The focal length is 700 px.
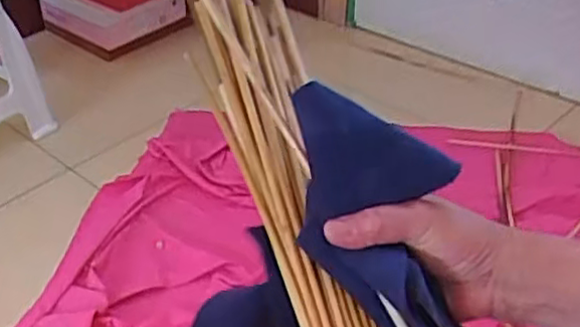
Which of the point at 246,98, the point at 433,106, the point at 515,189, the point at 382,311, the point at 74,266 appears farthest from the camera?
the point at 433,106

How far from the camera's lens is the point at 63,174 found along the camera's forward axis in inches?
49.95

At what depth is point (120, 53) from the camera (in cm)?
146.4

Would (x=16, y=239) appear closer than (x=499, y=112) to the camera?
Yes

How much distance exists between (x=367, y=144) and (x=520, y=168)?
940 millimetres

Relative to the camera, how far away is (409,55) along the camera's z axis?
1407 mm

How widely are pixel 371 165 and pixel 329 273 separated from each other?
0.216 feet

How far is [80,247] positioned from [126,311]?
0.622 feet

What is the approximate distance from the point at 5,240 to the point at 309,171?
901 mm

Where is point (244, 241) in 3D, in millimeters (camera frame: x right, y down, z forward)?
(-71, 122, 1092)

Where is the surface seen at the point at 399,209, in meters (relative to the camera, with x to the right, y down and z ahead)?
(0.061, 0.026, 0.405)

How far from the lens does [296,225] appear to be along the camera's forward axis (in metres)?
0.421

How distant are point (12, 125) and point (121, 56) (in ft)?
0.930

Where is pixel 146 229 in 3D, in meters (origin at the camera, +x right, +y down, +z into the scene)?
(-0.234, 0.108, 1.124)

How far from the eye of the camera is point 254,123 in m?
0.435

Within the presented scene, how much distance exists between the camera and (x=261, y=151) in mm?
430

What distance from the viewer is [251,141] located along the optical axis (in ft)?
1.427

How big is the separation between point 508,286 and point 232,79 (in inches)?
8.09

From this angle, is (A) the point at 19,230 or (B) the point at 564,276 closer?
(B) the point at 564,276

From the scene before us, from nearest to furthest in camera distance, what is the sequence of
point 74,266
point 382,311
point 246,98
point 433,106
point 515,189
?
point 382,311 < point 246,98 < point 74,266 < point 515,189 < point 433,106

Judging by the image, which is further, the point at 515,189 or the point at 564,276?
the point at 515,189

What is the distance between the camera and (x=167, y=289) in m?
1.045

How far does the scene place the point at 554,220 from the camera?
1161 millimetres
